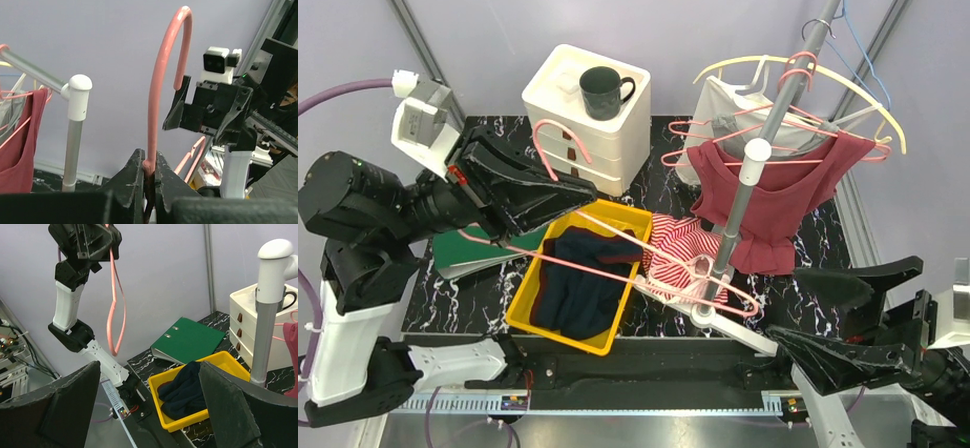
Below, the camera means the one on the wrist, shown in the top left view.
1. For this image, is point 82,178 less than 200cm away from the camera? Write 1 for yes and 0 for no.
1
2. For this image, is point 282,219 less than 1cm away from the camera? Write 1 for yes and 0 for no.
0
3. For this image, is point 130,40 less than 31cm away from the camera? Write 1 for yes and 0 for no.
0
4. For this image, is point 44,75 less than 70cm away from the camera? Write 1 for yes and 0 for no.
1
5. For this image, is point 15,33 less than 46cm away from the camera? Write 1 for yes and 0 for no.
0
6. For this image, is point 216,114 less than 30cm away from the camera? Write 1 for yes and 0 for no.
0
